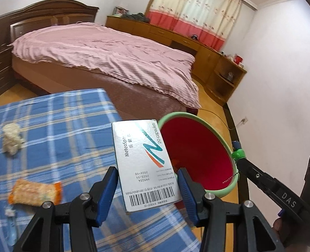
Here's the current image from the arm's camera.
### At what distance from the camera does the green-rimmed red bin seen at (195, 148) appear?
0.449 metres.

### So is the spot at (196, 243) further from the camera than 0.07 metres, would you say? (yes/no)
Yes.

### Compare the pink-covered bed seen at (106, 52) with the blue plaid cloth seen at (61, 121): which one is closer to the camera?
The blue plaid cloth.

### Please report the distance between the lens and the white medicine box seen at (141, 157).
0.118 metres.

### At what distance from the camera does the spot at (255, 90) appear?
1.399 metres.

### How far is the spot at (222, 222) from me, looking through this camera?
0.051 metres.

